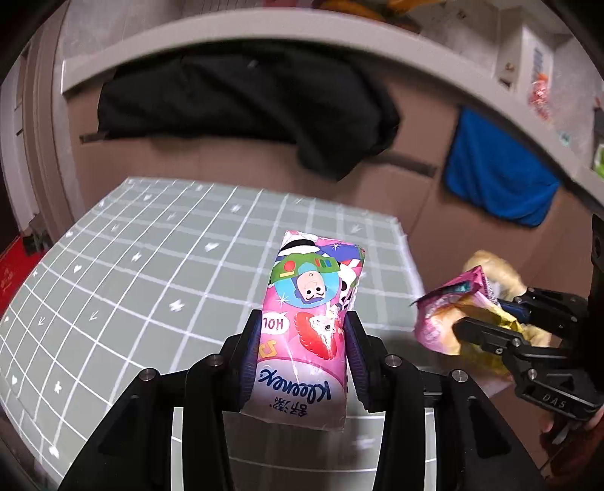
<question>How far back from the lens is the spot at (467, 219)? Use a full sentence.</question>
<answer>The spot at (467, 219) lies at roughly 0.392 metres from the camera.</answer>
<question>Estimate the real-world distance between the spot at (485, 143) and the spot at (219, 261). Use a full sentence.</question>
<answer>As the crow flies, the spot at (485, 143) to the spot at (219, 261) is 0.473 metres.</answer>
<question>What distance separates the spot at (462, 215) from the spot at (286, 82)? Use a full sentence.</question>
<answer>Taking depth into account, the spot at (462, 215) and the spot at (286, 82) are 0.408 metres apart.</answer>
